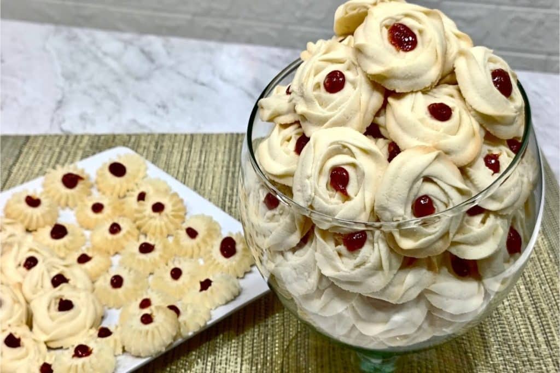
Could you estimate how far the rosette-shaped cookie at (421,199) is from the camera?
The rosette-shaped cookie at (421,199) sits about 496 mm away.
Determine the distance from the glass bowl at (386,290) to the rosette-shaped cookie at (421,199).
About 52 mm apart.
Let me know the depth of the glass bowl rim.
The glass bowl rim sits about 480 mm away.
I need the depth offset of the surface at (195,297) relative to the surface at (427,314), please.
The surface at (195,297) sits 165 mm further back.
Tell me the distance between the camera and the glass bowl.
Around 499 mm.
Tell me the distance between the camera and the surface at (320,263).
Around 504 mm.
